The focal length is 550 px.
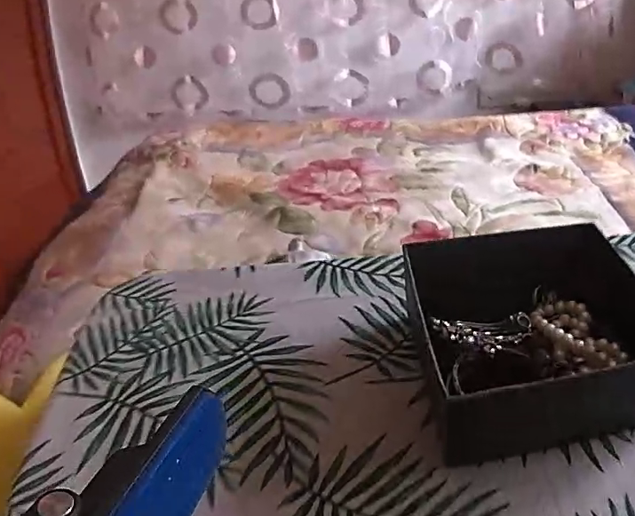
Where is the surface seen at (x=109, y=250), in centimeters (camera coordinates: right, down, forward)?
(-38.3, -0.9, 95.0)

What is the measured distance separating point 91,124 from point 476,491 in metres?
2.29

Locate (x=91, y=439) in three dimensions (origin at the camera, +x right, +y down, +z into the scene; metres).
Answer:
(-0.143, 0.109, 0.303)

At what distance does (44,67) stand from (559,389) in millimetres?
1277

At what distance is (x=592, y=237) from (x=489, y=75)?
6.324 feet

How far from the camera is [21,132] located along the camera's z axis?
3.455 ft

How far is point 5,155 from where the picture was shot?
0.99 m

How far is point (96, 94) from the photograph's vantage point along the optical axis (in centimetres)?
209.9

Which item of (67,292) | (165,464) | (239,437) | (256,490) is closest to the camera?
(165,464)

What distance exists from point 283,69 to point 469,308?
1889 millimetres

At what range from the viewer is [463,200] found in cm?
106.6

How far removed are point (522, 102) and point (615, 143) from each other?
921 millimetres

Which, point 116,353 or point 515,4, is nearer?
point 116,353

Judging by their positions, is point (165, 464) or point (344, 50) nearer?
point (165, 464)

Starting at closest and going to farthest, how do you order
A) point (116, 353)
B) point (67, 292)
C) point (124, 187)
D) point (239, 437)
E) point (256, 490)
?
point (256, 490) < point (239, 437) < point (116, 353) < point (67, 292) < point (124, 187)

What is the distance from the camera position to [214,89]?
2099 mm

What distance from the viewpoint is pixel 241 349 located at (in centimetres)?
35.7

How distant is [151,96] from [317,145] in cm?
107.7

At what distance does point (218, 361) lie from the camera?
13.76 inches

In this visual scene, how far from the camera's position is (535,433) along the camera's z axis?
243mm

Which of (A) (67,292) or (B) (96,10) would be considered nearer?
(A) (67,292)

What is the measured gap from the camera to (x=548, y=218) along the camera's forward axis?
968 millimetres

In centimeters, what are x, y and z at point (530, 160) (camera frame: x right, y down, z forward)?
(49.7, -23.1, 120.2)
